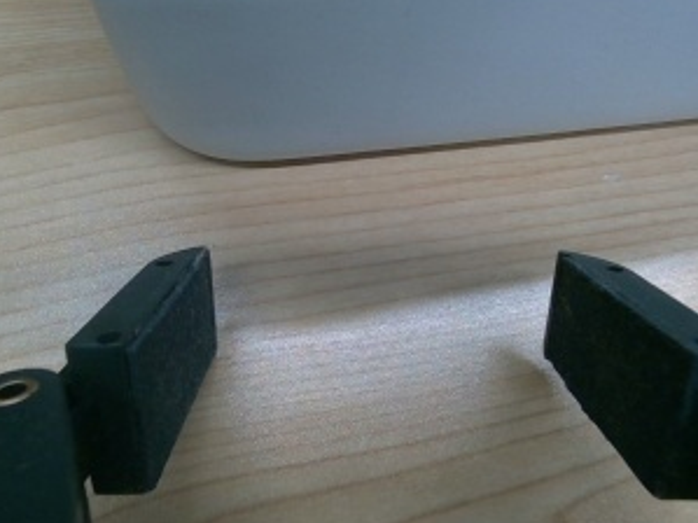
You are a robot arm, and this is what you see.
- The box at pixel (458, 54) — depth?
(1) 0.105 m (2) 0.050 m
- 1
- Seen from the camera, which is farther off, the spot at pixel (316, 297) or the spot at pixel (615, 185)?
(1) the spot at pixel (316, 297) (2) the spot at pixel (615, 185)
- 2
- At what distance from the camera does the spot at pixel (675, 24) appear?
(1) 0.107 m (2) 0.059 m
- 1
